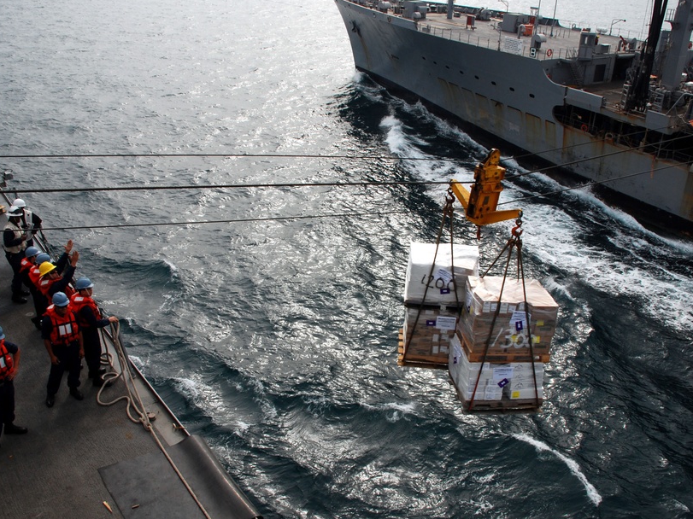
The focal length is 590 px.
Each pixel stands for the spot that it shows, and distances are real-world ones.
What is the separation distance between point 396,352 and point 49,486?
918cm

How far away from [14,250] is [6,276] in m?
1.26

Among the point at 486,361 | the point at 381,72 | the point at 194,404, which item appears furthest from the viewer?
the point at 381,72

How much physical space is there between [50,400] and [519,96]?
25801 mm

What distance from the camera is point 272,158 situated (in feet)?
99.0

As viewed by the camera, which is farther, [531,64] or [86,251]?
[531,64]

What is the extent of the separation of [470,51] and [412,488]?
25.0m

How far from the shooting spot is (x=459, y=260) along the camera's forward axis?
8.88 meters

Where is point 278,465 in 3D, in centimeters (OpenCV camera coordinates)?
(-134, 407, 1172)

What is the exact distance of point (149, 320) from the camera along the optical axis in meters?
16.1

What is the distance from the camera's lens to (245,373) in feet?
46.9

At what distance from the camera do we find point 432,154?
30.3m

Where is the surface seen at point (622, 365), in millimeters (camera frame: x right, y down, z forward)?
(7242, 2791, 15393)

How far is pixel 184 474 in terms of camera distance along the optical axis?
25.7 feet

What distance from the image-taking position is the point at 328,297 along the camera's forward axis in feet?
58.5

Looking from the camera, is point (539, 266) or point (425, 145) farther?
point (425, 145)

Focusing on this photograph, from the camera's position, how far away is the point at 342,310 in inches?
678

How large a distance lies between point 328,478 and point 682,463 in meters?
7.54

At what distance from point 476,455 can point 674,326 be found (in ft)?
29.4

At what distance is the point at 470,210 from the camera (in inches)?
341

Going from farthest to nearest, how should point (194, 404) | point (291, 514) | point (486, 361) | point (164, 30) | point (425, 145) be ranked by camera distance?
point (164, 30) → point (425, 145) → point (194, 404) → point (291, 514) → point (486, 361)

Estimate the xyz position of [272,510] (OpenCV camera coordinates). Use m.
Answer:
(-1.34, 4.56, 10.77)

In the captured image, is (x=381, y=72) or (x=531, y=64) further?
(x=381, y=72)
